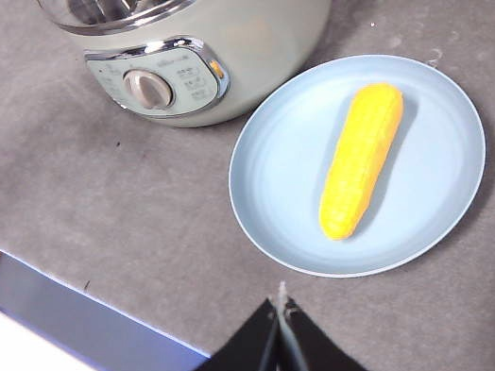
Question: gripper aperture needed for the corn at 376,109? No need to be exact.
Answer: To fit around the corn at 376,109, the fingers should spread 0.04 m.

